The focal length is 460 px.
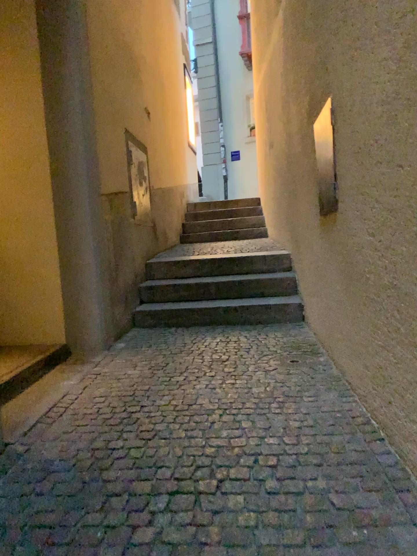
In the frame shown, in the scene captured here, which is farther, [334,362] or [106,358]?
[106,358]

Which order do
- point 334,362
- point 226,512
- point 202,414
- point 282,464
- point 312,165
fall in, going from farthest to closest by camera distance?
point 312,165, point 334,362, point 202,414, point 282,464, point 226,512

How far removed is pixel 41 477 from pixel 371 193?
56.2 inches

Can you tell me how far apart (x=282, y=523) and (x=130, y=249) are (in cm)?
292

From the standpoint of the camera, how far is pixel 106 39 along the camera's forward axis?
3.60m

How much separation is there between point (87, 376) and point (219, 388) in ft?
2.55

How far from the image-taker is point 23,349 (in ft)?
9.57

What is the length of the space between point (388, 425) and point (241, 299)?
2420 mm

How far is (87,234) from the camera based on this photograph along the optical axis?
302 centimetres

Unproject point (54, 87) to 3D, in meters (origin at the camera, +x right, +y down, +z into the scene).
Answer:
(-0.99, -1.19, 2.96)

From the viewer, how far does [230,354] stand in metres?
2.79

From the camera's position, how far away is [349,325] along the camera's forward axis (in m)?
2.08

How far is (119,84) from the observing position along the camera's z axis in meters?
3.77

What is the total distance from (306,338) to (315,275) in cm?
43

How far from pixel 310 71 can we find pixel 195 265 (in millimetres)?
2212

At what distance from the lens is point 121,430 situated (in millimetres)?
1774

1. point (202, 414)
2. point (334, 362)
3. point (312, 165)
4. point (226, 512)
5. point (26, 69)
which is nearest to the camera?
point (226, 512)

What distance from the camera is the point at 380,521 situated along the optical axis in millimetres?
1146

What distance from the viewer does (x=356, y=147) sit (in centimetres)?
173

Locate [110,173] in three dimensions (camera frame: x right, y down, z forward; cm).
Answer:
(-73, -74, 345)

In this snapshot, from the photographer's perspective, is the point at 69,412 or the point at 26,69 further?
the point at 26,69

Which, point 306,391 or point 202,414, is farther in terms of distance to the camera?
point 306,391

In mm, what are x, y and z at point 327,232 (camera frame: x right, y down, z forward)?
(670, -220, 2559)
